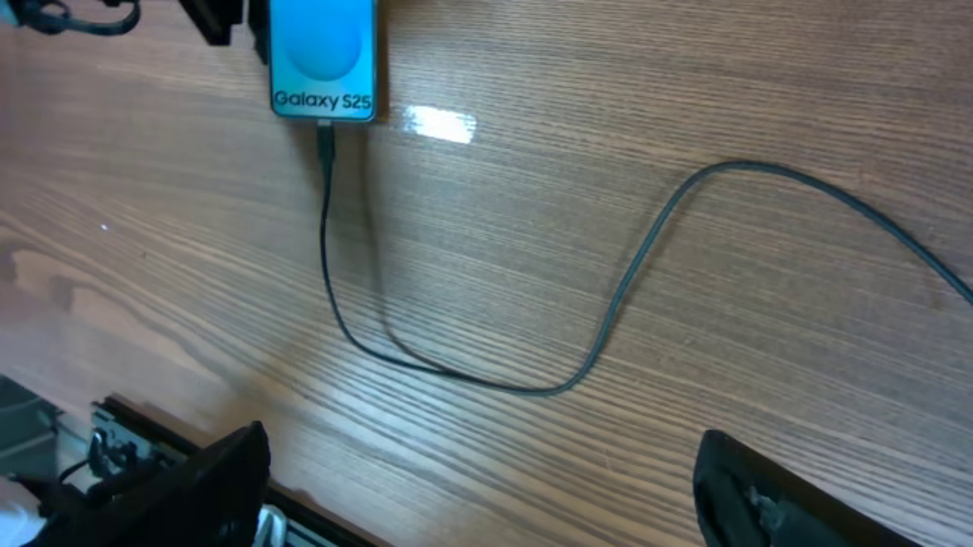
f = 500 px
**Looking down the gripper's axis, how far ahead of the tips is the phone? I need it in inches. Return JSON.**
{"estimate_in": 11.9}

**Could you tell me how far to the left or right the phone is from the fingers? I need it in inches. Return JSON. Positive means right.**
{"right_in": -4.4}

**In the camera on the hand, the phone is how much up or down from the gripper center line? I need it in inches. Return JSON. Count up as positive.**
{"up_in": 3.3}

